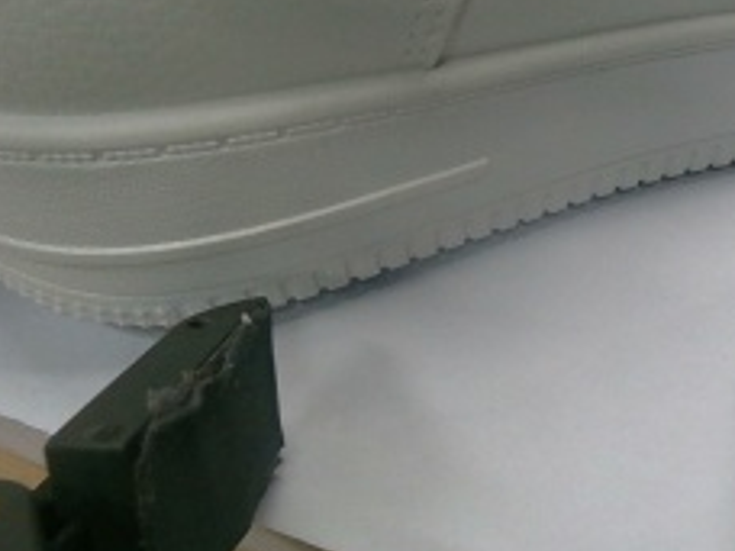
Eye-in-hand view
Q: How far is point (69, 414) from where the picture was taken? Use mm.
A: Around 117 millimeters.
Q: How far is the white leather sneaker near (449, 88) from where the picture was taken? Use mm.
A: Around 99 millimeters.
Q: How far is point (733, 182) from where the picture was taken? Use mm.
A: Around 132 millimeters.
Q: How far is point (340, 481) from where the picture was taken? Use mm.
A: Around 104 millimeters.
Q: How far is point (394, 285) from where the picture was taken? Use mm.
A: Around 127 millimeters.
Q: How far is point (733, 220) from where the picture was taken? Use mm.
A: Around 125 millimeters.
